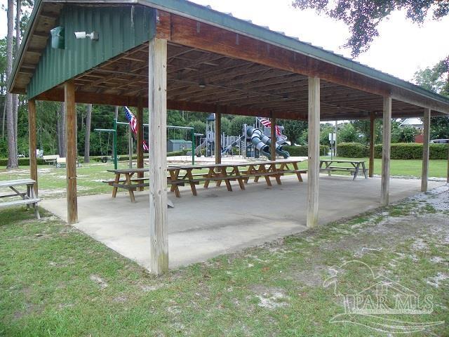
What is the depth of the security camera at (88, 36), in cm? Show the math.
Opposite edges: (74, 34), (98, 36)
True size: about 31.9 cm
Apparent size = sqrt((98 - 74)^2 + (36 - 34)^2) = 24 px
Focal length: about 340 px
Depth = focal length * true size / apparent size = 340 * 31.9 / 24 = 451.9 cm
